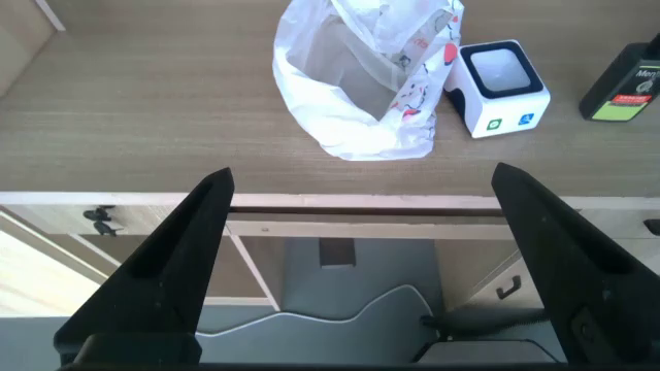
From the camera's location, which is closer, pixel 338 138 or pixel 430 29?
pixel 338 138

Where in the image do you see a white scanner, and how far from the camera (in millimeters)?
[499, 85], 420 millimeters

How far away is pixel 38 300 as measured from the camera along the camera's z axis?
35.15 inches

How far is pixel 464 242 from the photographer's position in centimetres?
89.0

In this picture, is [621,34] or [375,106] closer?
[375,106]

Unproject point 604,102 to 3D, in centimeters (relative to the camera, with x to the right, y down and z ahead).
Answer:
(35.6, -12.0, 43.8)

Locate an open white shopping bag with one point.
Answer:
(351, 93)

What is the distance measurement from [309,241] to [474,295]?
1.759 ft

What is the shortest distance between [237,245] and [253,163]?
23.9 cm

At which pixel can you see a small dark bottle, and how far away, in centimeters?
(624,88), 41.7 centimeters

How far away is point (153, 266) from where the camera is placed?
0.084 metres

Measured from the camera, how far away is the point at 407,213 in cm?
49.2

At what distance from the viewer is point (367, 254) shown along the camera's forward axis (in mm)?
1121

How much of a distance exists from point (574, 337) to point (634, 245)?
649 mm

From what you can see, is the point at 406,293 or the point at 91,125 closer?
the point at 91,125

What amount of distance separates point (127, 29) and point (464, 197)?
0.613 meters

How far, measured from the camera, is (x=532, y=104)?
418 mm

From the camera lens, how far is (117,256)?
68.3cm

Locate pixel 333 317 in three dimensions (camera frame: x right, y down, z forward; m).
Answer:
(0.004, 0.373, 1.013)

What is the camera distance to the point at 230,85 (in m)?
0.498
